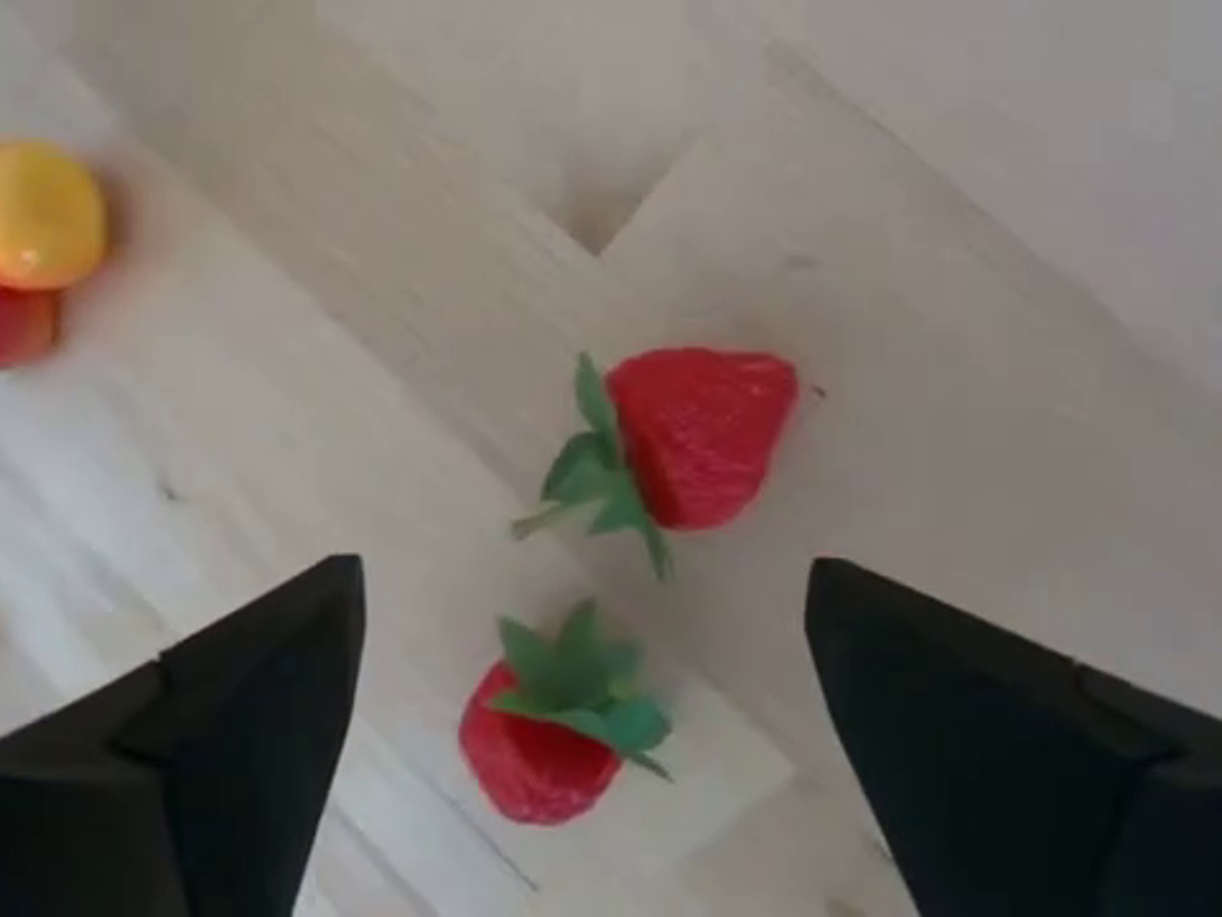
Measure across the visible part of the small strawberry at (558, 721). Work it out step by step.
Actual size ≈ 3.6 cm
Opposite edges: (518, 623), (593, 804)
Size in the image = √((593 - 518)² + (804 - 623)²) = 196 px
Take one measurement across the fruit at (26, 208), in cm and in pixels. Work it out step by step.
Actual size ≈ 3.1 cm
Opposite edges: (26, 141), (26, 289)
Size in the image = 289 - 141 = 148 px
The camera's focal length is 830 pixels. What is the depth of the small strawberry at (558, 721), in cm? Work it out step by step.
Depth = focal length · actual size / size in the image = 830 · 3.6 / 196 = 15.2 cm
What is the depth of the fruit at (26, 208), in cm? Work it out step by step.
Depth = focal length · actual size / size in the image = 830 · 3.1 / 148 = 17.4 cm
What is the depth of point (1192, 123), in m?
0.122
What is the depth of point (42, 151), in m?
0.177
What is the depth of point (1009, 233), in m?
0.133
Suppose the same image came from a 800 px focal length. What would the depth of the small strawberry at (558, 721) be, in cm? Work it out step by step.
Depth = focal length · actual size / size in the image = 800 · 3.6 / 196 = 14.7 cm
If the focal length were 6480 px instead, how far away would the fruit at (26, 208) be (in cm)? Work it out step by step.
Depth = focal length · actual size / size in the image = 6480 · 3.1 / 148 = 135.7 cm
